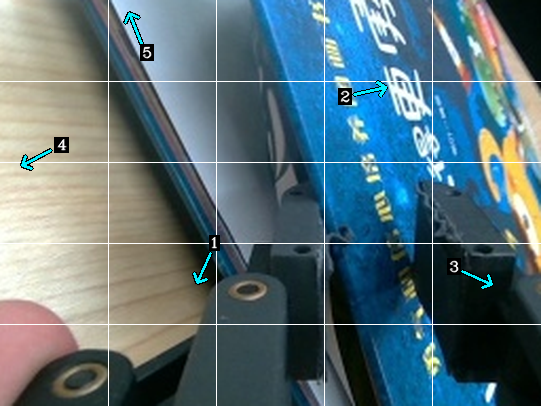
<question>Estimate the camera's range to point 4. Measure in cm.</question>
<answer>11.2 cm</answer>
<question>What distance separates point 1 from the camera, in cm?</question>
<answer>12.0 cm</answer>
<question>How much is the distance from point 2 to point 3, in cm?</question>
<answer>10.2 cm</answer>
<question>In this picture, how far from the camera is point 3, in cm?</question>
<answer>7.3 cm</answer>
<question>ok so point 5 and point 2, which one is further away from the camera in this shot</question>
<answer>point 2</answer>
